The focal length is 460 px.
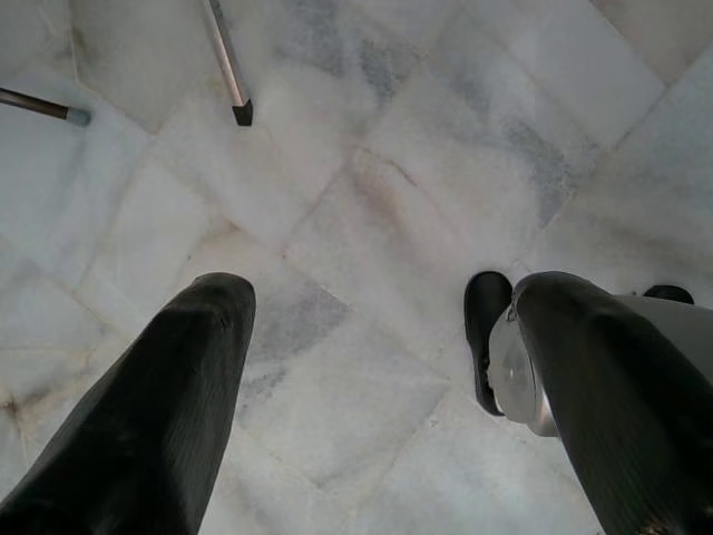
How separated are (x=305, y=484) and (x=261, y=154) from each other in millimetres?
487

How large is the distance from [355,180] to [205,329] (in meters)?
0.588

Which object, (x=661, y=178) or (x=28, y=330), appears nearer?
(x=661, y=178)

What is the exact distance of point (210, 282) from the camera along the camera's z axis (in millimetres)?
91

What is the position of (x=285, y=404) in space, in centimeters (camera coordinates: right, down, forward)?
(-10.9, 19.8, 66.4)

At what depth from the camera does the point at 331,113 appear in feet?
2.122

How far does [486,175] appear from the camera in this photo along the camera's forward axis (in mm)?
617

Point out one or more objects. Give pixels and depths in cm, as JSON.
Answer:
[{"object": "marble floor", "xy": [368, 167], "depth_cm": 64.1}]

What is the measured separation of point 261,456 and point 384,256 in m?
0.348

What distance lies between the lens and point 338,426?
652mm

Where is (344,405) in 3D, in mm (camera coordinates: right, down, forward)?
(-22, 195, 650)

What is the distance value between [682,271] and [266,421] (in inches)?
23.80

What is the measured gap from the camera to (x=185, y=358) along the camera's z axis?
65mm

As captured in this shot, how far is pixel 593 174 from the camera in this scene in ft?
1.957

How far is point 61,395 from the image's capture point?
2.377 feet

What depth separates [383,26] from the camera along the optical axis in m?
0.634
